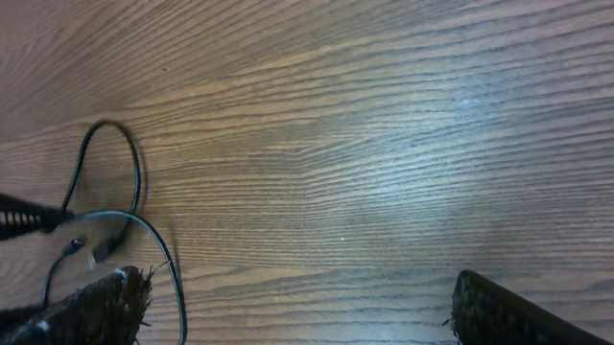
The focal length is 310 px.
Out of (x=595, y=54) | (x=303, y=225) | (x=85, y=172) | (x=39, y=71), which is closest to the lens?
(x=595, y=54)

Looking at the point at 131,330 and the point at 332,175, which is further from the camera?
the point at 332,175

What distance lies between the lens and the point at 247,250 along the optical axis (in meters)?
0.254

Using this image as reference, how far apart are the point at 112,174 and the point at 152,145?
66 millimetres

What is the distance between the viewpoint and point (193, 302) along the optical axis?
0.909 ft

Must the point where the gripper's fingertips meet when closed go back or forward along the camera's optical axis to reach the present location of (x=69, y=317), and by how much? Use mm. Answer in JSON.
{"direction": "back", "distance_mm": 31}

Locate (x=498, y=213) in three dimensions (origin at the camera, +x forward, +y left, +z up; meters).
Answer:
(0.181, -0.114, -0.025)

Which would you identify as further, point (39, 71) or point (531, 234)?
point (39, 71)

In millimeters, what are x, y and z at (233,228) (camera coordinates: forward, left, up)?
(260, 59, -48)

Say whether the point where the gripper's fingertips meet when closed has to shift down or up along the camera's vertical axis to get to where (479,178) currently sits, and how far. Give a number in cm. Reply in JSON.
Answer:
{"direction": "up", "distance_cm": 3.0}

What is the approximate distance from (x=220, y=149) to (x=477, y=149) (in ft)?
0.640

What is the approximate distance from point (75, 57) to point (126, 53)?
0.298ft

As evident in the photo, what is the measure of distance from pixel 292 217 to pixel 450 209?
0.110m

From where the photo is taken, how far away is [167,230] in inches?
11.52

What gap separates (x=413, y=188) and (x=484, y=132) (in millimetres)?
53

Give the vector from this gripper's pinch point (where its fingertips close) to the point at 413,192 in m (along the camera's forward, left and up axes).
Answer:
(0.107, -0.071, 0.021)

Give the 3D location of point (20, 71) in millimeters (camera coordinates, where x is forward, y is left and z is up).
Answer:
(413, 380, 134)

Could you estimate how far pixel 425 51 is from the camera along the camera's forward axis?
201 millimetres

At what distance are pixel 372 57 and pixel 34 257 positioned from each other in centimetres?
46.3

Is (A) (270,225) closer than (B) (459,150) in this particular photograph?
No

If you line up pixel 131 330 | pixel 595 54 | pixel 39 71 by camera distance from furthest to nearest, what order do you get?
pixel 39 71
pixel 595 54
pixel 131 330

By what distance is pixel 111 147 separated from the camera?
330mm

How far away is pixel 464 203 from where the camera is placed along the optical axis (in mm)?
189

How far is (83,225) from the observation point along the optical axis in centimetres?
34.7

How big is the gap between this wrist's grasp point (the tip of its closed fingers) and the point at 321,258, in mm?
136

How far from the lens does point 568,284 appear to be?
0.547 feet

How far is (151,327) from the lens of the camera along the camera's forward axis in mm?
298
